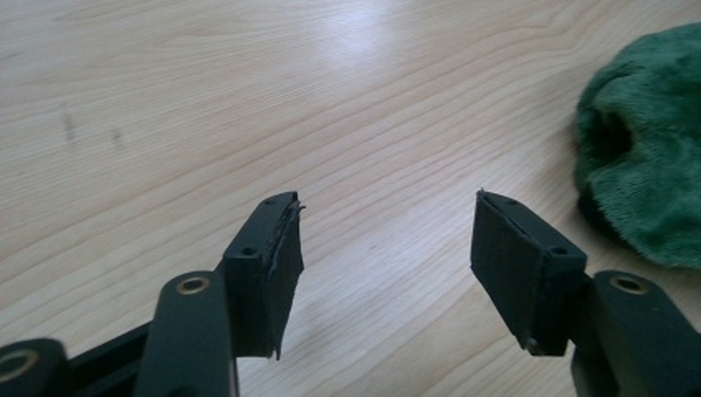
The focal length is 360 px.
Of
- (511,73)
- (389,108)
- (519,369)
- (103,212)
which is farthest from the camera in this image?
(511,73)

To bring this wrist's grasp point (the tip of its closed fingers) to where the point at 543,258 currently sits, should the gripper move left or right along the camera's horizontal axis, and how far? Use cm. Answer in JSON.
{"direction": "right", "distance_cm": 2.9}

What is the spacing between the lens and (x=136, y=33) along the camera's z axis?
23.2 centimetres

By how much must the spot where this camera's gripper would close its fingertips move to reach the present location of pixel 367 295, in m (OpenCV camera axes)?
(-0.002, 0.034, 0.042)

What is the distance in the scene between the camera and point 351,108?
0.208 m

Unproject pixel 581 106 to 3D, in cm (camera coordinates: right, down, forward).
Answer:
(12.1, -4.8, 18.7)

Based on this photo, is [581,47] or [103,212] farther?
[581,47]

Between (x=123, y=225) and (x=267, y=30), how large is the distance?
15.4 cm

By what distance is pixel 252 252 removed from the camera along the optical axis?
7.4cm

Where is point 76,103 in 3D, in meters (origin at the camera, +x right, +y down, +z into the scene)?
(-0.154, -0.054, 0.200)

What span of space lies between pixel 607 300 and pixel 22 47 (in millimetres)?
314

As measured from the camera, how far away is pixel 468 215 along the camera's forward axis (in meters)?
0.177

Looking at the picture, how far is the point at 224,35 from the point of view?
23.6 cm

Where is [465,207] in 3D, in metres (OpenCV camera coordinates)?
(0.057, 0.004, 0.180)

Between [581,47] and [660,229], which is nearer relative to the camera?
[660,229]

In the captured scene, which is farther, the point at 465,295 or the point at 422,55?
the point at 422,55

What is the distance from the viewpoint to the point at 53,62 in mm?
216

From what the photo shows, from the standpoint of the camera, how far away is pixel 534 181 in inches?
7.47

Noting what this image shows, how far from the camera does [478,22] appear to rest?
0.844 ft

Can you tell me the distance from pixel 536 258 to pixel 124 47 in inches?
10.25

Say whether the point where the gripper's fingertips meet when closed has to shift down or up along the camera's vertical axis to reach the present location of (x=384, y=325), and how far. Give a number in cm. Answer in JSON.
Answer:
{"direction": "down", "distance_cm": 4.5}

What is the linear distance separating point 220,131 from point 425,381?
158 millimetres

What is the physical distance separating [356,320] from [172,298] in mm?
98

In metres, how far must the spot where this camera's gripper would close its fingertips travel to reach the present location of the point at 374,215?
0.061

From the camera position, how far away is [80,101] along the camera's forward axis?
20.1 centimetres

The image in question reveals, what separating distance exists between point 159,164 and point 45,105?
0.082m

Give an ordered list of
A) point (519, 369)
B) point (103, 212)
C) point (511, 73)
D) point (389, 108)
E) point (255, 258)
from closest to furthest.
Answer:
point (255, 258) → point (519, 369) → point (103, 212) → point (389, 108) → point (511, 73)
